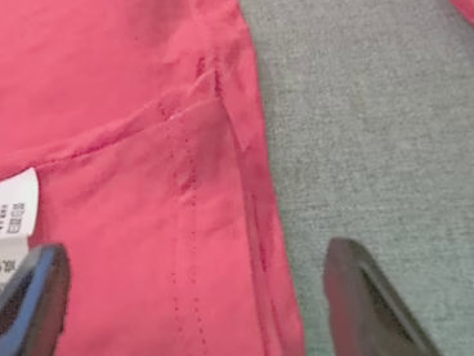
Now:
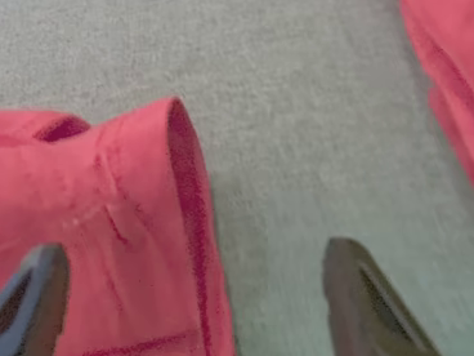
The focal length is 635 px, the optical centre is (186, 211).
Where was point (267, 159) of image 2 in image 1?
out of view
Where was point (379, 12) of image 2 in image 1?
out of view
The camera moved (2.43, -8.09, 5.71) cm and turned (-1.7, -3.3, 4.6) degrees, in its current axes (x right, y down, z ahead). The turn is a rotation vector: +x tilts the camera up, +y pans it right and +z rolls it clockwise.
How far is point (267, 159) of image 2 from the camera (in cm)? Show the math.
Match in image 1: out of view, so can't triangulate
Depth ~ 16.4 cm
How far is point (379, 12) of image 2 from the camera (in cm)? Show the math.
Match in image 1: out of view, so can't triangulate
Depth ~ 18.9 cm
